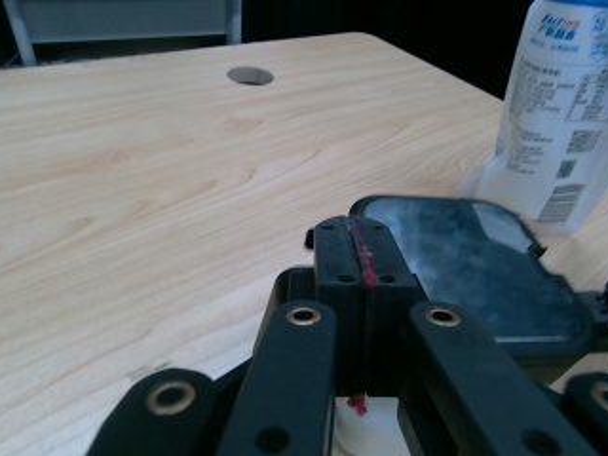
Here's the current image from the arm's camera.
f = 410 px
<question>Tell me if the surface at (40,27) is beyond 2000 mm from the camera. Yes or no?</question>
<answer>no</answer>
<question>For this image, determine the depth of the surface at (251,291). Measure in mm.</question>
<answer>228 mm</answer>
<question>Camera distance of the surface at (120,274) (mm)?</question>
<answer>225 mm</answer>
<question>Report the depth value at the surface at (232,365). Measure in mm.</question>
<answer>194 mm</answer>
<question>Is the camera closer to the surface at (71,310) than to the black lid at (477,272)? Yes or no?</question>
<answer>no</answer>
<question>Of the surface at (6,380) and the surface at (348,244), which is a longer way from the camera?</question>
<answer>the surface at (6,380)</answer>
